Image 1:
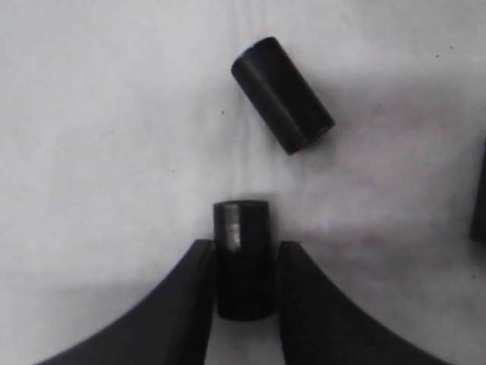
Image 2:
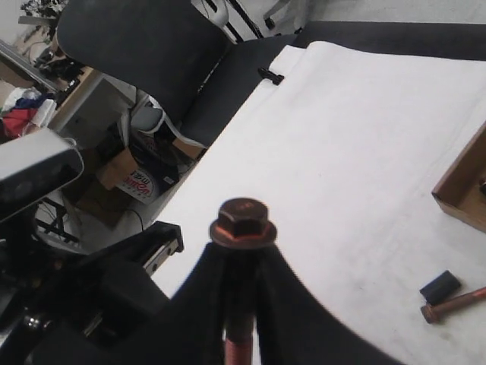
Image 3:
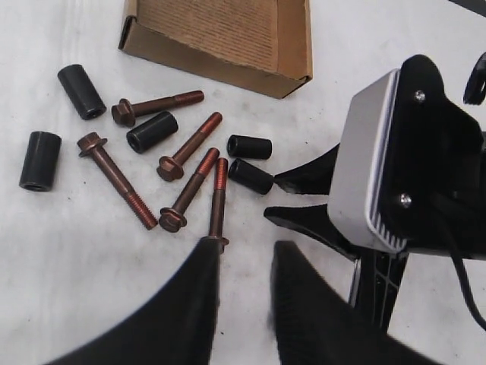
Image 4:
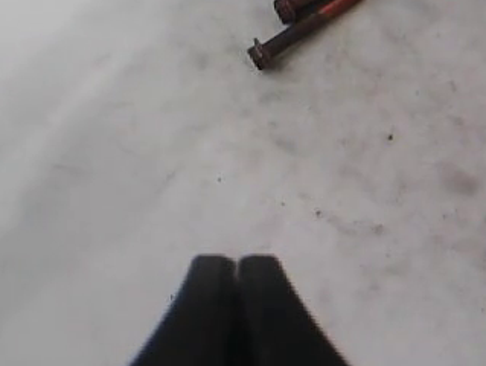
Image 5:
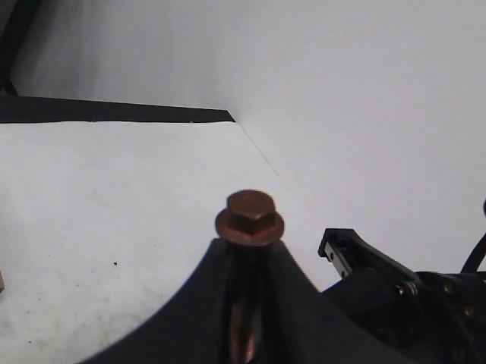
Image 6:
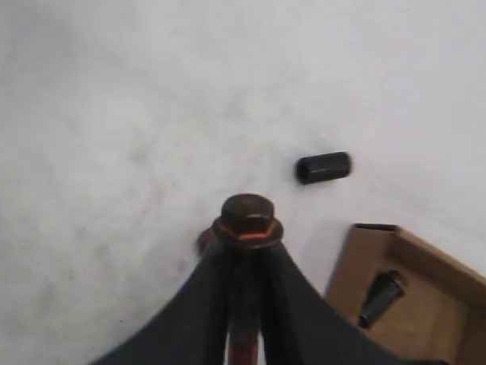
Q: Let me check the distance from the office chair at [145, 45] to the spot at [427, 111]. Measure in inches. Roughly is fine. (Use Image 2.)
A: about 46 in
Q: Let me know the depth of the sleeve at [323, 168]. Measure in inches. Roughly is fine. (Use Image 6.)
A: about 9 in
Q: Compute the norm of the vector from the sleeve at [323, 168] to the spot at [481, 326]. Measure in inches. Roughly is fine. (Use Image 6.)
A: about 8 in
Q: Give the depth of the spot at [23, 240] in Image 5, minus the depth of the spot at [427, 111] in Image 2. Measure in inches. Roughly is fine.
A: -4 in
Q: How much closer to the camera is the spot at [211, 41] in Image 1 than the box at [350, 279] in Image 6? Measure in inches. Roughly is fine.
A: 5 in
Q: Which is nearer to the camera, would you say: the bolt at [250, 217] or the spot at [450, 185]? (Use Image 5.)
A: the bolt at [250, 217]
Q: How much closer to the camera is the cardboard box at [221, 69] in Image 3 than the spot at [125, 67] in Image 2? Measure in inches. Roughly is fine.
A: 42 in
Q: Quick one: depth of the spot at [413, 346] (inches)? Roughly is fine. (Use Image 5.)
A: about 6 in
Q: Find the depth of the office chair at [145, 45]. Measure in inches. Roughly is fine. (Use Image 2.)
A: about 55 in
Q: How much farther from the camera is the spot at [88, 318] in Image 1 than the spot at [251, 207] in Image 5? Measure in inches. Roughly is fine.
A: 1 in
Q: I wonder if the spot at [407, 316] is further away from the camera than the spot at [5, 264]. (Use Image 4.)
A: no
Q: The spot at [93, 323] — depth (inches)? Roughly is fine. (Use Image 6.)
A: about 8 in
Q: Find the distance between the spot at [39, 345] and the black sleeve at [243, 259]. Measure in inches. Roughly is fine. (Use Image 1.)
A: about 3 in
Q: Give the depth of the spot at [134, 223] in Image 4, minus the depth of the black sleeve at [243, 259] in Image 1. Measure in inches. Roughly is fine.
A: 13 in
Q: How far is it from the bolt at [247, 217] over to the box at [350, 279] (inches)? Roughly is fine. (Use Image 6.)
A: about 7 in
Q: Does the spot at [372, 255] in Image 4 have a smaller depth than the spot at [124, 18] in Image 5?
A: yes
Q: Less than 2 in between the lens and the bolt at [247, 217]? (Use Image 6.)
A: no
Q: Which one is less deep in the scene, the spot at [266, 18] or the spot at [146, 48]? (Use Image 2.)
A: the spot at [146, 48]
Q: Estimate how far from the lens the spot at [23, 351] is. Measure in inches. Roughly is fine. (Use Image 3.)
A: about 8 in
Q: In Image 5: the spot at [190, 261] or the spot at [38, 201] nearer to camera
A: the spot at [38, 201]
